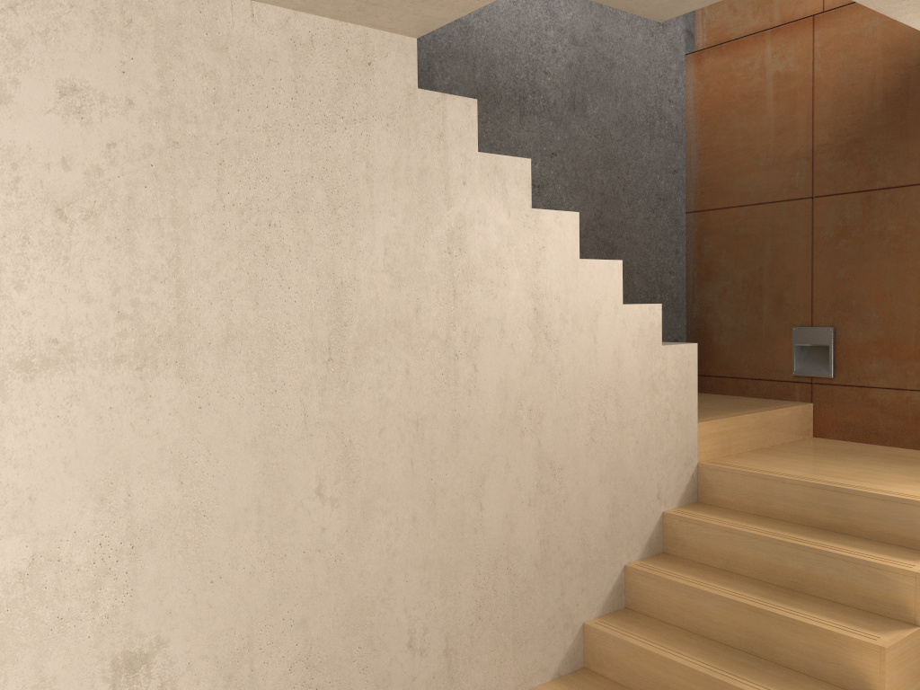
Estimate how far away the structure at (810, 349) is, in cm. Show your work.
Edge pixels: (813, 326), (813, 376)
True size ~ 26.3 cm
Apparent size = 376 - 326 = 50 px
Focal length ~ 800 px
Depth = focal length * true size / apparent size = 800 * 26.3 / 50 = 420.8 cm
